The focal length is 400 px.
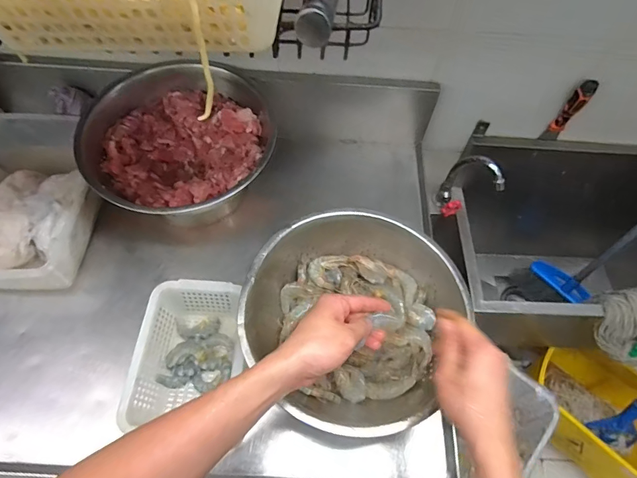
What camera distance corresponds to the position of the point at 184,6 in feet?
0.978

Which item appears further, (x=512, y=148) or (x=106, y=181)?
(x=512, y=148)

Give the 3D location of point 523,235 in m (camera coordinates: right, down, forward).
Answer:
(0.567, -0.010, 1.118)

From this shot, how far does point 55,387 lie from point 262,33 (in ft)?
2.083

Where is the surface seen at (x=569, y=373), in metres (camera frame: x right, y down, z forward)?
(0.874, 0.466, 1.405)

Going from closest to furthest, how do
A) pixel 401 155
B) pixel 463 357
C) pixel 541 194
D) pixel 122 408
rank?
pixel 463 357 < pixel 122 408 < pixel 401 155 < pixel 541 194

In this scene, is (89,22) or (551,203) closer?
(89,22)

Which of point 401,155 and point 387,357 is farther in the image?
point 401,155

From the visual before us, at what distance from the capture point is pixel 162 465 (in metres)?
0.363

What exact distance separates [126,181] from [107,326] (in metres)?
0.257

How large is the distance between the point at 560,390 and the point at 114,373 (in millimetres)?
1367

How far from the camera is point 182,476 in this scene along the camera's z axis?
37.3 centimetres

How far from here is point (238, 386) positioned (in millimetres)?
404

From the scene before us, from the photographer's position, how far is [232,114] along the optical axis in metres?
0.750

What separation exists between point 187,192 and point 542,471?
4.737 ft

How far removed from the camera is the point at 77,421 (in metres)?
0.619

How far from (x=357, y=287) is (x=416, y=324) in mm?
110

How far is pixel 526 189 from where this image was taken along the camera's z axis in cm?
101.9

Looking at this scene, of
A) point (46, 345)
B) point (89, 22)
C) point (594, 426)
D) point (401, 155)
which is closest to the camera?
point (89, 22)

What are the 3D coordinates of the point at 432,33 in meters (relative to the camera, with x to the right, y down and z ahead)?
(0.199, -0.359, 0.705)

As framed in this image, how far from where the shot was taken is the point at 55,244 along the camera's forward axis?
0.679 m

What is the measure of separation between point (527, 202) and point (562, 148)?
0.159 m

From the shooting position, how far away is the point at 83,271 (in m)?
0.752
